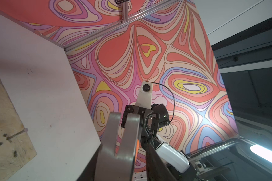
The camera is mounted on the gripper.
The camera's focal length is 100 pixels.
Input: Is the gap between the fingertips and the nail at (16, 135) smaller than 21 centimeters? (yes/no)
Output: no
